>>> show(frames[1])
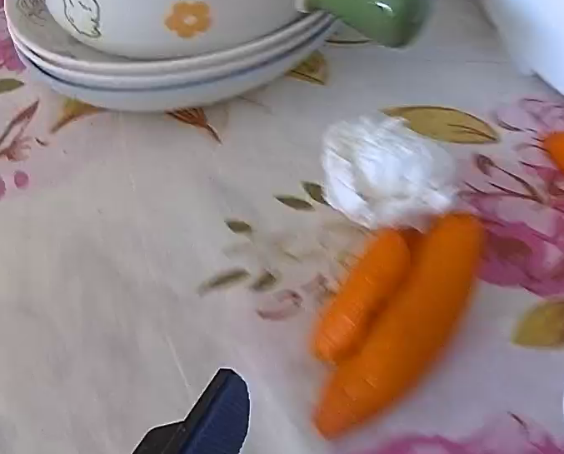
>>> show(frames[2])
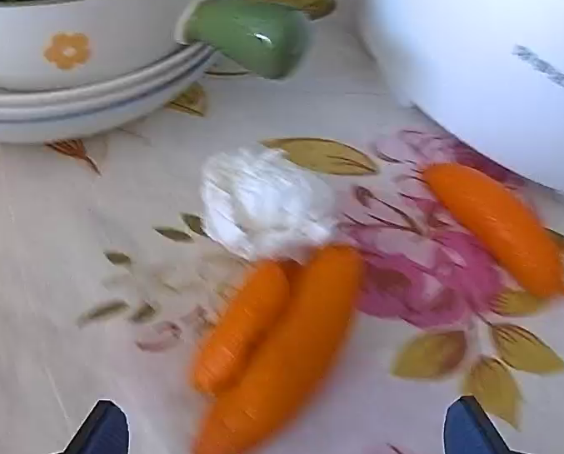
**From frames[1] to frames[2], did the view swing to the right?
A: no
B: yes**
B

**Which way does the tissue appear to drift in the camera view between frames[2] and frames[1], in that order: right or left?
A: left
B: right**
B

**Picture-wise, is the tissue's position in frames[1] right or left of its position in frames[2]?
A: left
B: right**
B

